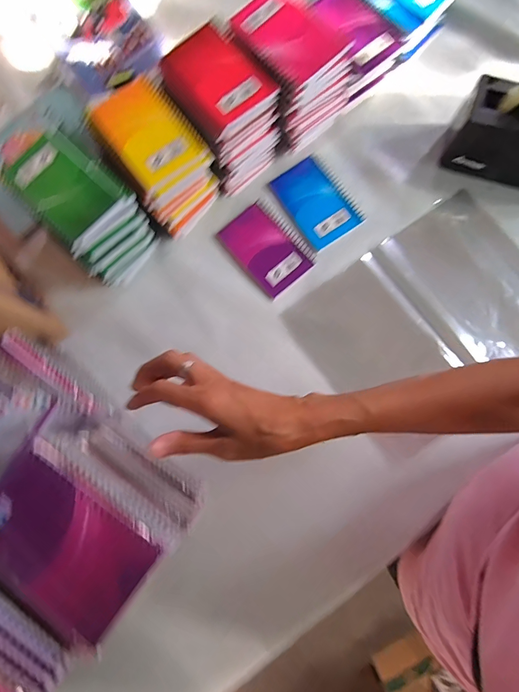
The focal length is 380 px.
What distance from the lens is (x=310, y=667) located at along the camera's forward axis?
1.136 metres

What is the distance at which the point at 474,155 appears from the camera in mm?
521

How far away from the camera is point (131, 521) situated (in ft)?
0.909

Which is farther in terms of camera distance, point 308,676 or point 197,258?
point 308,676

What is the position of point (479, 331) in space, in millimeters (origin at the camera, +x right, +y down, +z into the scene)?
(304, -20, 517)

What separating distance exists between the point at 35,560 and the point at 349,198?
54.9 cm

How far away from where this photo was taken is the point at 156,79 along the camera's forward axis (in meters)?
0.467

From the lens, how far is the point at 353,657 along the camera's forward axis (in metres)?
1.182

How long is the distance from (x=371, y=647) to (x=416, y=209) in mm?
1322

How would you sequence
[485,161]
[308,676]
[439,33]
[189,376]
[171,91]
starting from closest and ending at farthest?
[189,376], [171,91], [485,161], [439,33], [308,676]

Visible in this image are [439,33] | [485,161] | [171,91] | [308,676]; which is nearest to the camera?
[171,91]

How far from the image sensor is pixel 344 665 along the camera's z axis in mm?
1166

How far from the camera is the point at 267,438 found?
0.912ft

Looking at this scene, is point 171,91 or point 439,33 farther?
point 439,33

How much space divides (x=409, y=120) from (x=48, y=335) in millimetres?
607

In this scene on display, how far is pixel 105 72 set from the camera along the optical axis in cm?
59.9

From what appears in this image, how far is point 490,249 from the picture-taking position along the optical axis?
53.5 cm

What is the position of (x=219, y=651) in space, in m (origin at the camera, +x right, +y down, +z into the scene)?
(-0.049, 0.378, 0.464)

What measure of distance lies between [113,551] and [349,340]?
0.378 metres

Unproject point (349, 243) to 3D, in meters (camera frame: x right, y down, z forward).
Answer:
(0.129, -0.148, 0.541)

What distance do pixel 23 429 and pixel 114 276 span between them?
0.265 meters

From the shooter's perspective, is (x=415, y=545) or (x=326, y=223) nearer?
(x=415, y=545)

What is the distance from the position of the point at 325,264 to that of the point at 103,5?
0.575m
